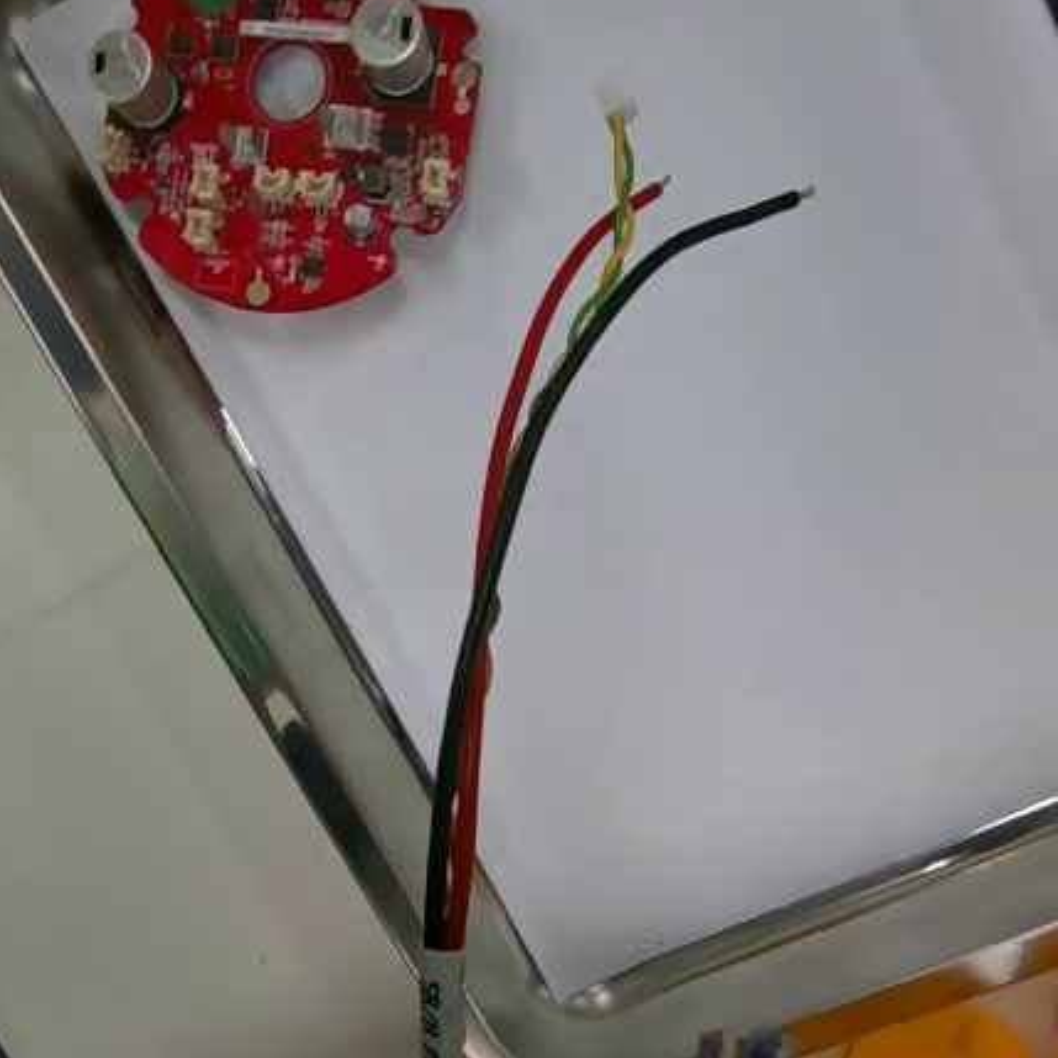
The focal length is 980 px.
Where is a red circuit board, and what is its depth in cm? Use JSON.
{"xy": [289, 112], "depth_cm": 23.2}
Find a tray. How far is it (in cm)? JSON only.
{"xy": [208, 580], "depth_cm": 23.9}
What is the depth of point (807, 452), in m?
0.239
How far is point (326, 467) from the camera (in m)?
0.257
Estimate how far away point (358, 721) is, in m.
0.258
